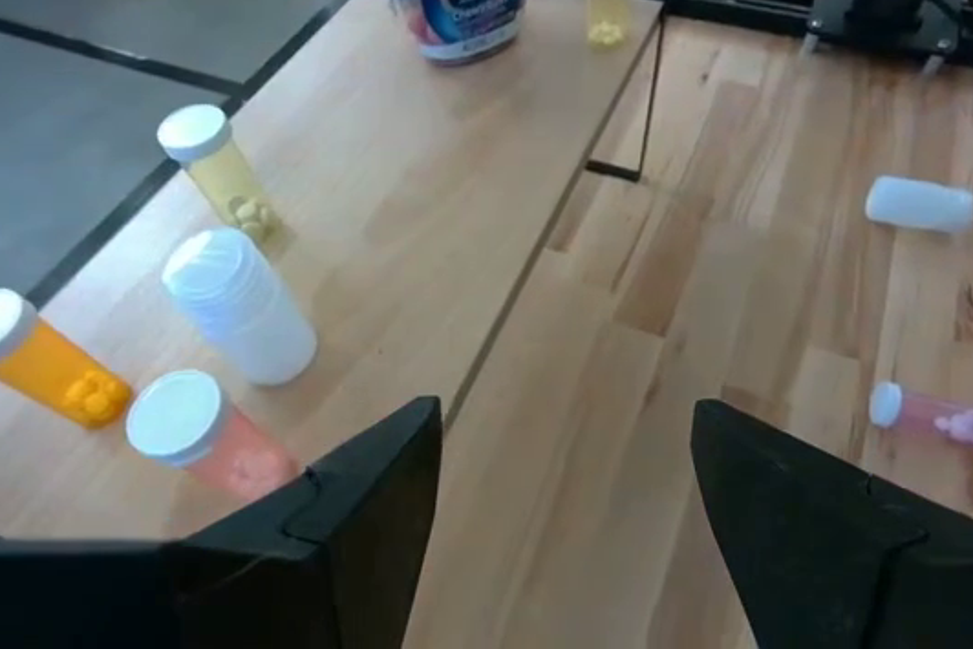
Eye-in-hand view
Compared with the jaws, the pink bottle at (913, 412) is off to the right.
The TCP must translate sideways to align with the pale yellow bottle at (194, 134), by 143 millimeters left.
Along the camera's viewing axis, the pink bottle at (913, 412) is 363 millimeters out.
Going by the hand-eye camera, the hand must shift toward the pale yellow bottle at (194, 134) up.
